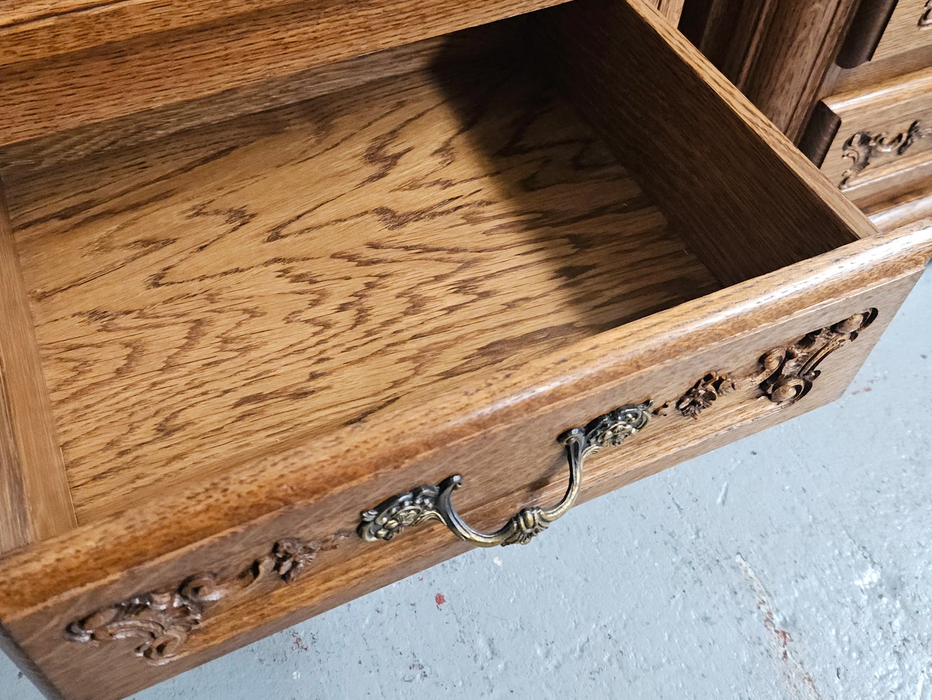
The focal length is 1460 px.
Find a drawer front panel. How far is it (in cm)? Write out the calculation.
Position in the image: (498, 468)
Endpoints: (13, 644), (910, 284)
Apparent span = √((910 − 13)² + (644 − 284)²) = 967 px
True span ≈ 44.0 cm
Distance = focal length × true span ÷ apparent span = 1460 × 44.0 ÷ 967 = 66.4 cm
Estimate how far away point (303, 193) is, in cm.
88.3
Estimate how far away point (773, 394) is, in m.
0.75
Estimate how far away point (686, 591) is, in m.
0.95
